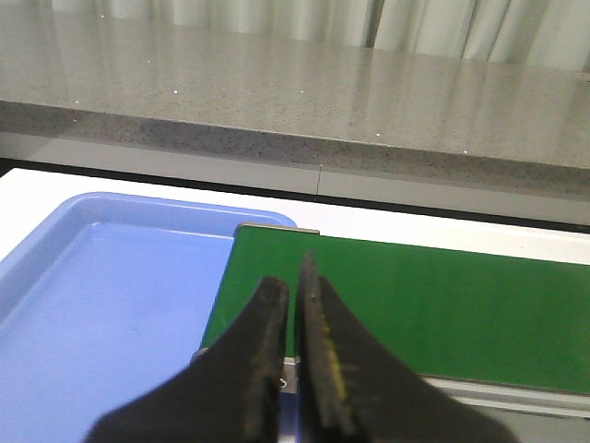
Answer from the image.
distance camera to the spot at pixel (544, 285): 389 mm
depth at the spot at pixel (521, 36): 1062 mm
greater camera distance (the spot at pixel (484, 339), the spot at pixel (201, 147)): The spot at pixel (201, 147)
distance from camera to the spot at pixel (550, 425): 313 mm
